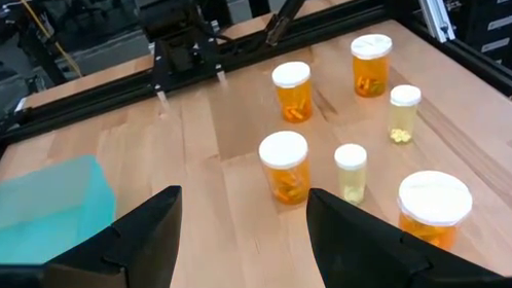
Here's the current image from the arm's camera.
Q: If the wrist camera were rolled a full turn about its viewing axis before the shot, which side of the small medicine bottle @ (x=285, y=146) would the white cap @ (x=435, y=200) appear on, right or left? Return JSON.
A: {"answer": "right"}
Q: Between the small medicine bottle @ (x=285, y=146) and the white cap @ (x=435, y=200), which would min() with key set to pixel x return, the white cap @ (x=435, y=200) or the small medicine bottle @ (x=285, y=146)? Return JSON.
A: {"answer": "the small medicine bottle"}
